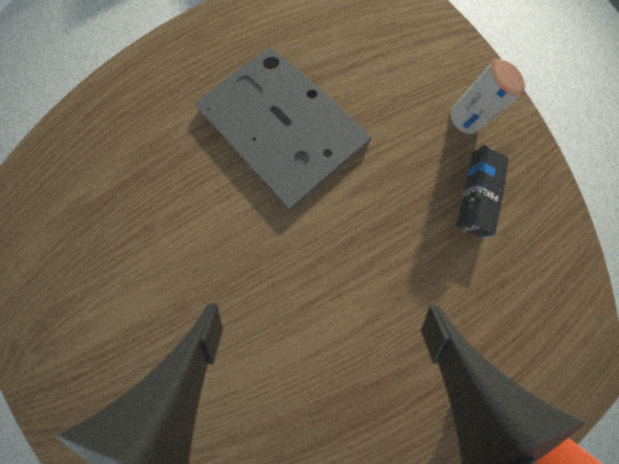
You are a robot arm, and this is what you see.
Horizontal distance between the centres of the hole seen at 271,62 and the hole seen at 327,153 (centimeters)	16.9
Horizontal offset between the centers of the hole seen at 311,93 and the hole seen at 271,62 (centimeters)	8.4
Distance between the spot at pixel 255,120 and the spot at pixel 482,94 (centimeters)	30.0
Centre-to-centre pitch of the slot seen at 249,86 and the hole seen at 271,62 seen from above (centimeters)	5.1
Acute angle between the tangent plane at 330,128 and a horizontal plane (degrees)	0
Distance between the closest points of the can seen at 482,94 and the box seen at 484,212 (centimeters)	3.0
